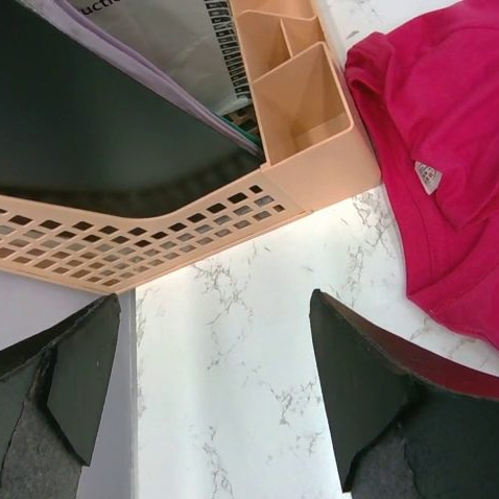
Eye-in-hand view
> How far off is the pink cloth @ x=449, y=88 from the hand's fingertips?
26.9 centimetres.
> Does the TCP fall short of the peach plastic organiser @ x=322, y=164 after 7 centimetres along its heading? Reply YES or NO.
YES.
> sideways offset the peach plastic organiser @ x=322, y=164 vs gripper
Right by 7.7 centimetres.
